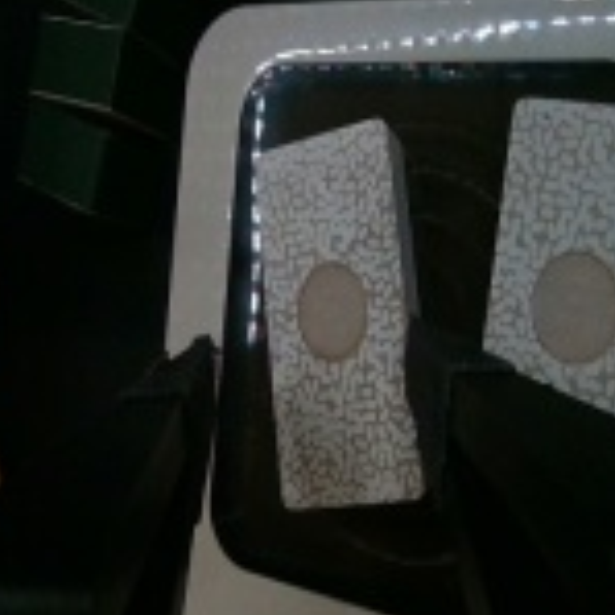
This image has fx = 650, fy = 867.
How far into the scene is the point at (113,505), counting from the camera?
It's about 8 centimeters away.
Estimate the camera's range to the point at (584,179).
14 centimeters from the camera.
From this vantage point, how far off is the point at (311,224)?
I'd estimate 17 centimeters.
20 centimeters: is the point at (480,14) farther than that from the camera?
No.
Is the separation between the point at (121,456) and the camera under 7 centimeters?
No.
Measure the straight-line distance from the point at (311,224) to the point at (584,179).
~6 centimeters
